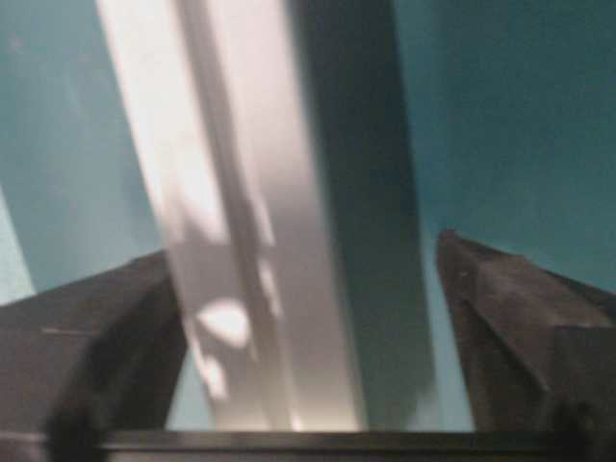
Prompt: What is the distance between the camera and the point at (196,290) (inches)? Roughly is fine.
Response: 5 inches.

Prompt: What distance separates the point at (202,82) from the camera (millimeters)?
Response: 100 millimeters.

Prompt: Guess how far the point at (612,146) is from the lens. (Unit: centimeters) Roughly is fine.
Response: 16 centimeters.

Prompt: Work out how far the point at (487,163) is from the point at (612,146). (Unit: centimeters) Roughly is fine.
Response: 3 centimeters.

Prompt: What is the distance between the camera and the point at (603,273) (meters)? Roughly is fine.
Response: 0.17 meters.

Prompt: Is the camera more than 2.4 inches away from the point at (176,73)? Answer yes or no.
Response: Yes.

